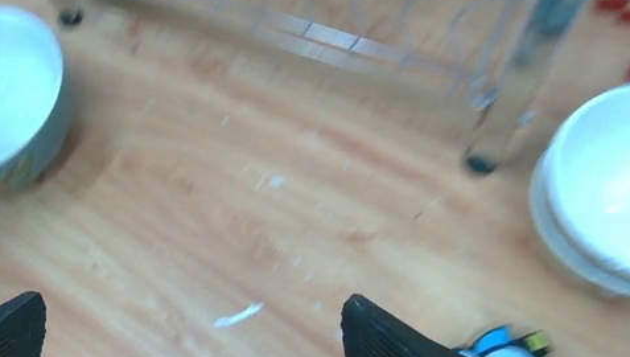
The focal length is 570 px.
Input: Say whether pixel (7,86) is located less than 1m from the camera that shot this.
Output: yes
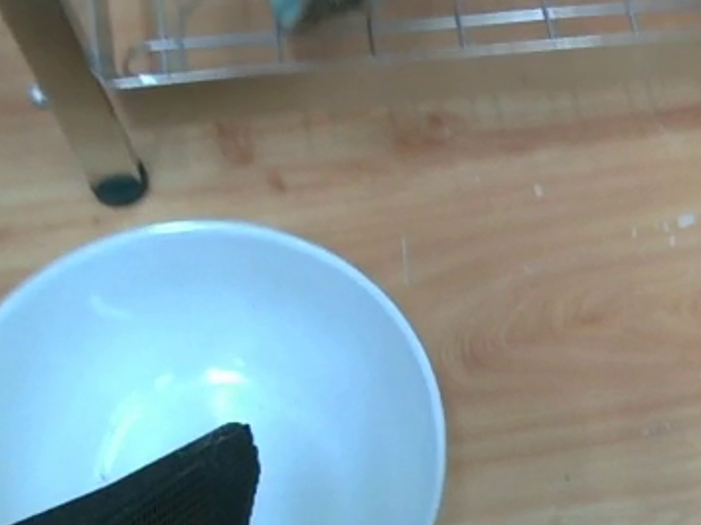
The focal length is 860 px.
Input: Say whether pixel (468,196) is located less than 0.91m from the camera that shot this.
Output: yes
